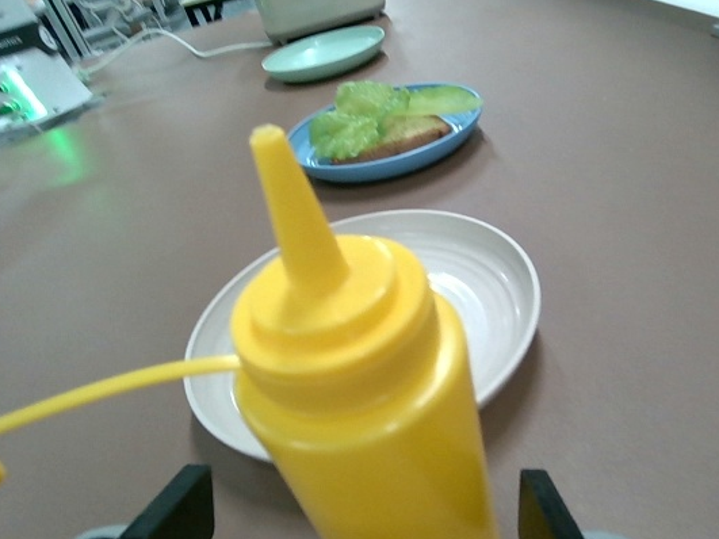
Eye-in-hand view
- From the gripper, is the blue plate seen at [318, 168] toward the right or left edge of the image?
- Left.
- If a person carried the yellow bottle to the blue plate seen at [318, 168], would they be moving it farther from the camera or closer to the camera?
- Farther.
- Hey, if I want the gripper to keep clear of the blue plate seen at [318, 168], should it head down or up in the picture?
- Down.
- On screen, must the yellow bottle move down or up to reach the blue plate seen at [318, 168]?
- Up.
